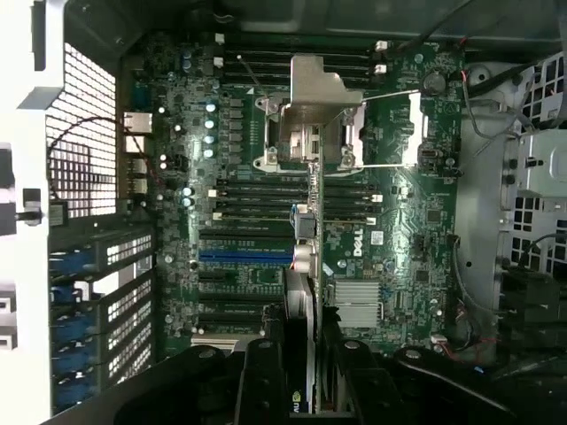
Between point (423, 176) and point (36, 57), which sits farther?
point (423, 176)

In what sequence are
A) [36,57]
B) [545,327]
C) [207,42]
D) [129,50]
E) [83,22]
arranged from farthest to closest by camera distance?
[207,42], [129,50], [545,327], [83,22], [36,57]

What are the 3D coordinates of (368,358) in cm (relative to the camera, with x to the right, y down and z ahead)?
(2.5, 4.1, 10.0)

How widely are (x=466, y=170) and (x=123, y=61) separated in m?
0.331

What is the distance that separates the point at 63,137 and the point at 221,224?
5.89 inches

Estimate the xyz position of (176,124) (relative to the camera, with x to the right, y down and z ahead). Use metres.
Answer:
(-0.097, -0.085, 0.320)

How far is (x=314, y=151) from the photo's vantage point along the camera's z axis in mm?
143

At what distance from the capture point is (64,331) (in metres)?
0.209

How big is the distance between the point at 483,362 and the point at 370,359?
31.5 cm

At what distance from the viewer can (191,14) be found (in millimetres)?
291

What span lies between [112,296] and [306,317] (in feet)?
0.558

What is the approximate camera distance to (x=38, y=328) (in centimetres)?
18.2

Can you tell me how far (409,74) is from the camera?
1.058ft

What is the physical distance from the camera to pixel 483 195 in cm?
34.6

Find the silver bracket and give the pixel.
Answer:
(311,88)

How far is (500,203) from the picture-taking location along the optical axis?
1.137 ft

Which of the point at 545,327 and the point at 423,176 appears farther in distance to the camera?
the point at 423,176

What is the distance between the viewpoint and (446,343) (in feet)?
1.092
